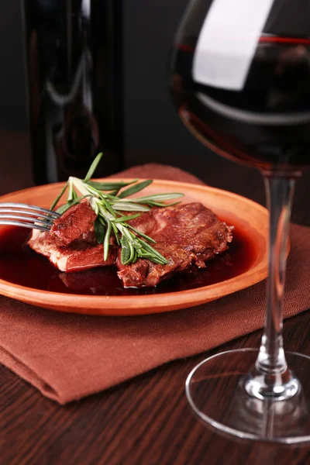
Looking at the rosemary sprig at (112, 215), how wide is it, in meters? 0.047 m
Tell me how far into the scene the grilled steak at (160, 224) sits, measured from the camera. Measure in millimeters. 592 mm
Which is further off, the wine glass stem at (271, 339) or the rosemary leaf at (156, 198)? The rosemary leaf
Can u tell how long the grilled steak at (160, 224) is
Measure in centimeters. 11.6 cm
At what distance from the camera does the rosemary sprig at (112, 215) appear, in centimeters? 57.5 cm
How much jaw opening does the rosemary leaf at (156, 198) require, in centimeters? 0.4 cm
